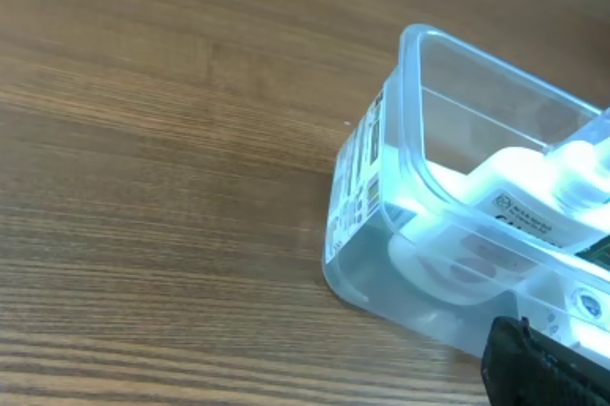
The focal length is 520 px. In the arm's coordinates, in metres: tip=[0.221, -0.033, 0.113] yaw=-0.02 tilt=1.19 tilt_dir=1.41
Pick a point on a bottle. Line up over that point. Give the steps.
Bottle: pixel (549, 191)
Going straight down, the gripper lands: below the picture
Gap right in the picture ≈ 0.150 m
Gap up in the picture ≈ 0.096 m
Picture right, in the arm's axes = (cos(yaw), sin(yaw)) = (cos(-0.02), sin(-0.02)) = (1.000, -0.020)
Picture up, in the arm's axes = (-sin(yaw), cos(yaw)) = (0.020, 1.000)
Move = gap right · picture right + gap up · picture up = 0.150 · (1.000, -0.020) + 0.096 · (0.020, 1.000) = (0.152, 0.093) m
New position = tip + move = (0.221, -0.033) + (0.152, 0.093) = (0.373, 0.060) m
Length of the move = √(0.152² + 0.093²) = 0.178 m
Already lined up (within 0.02 m)? 0.178 ≥ 0.02, so no
